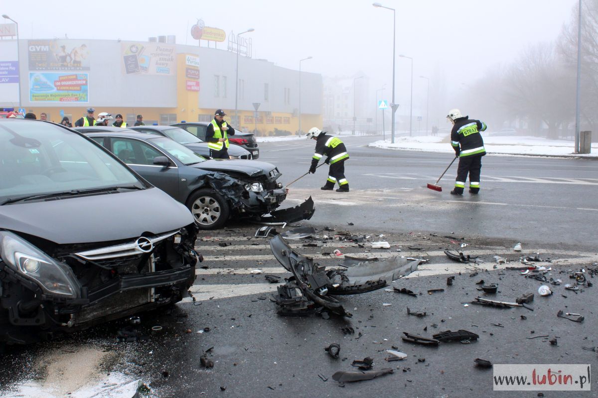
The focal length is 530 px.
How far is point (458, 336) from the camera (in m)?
3.918
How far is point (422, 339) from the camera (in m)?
3.867
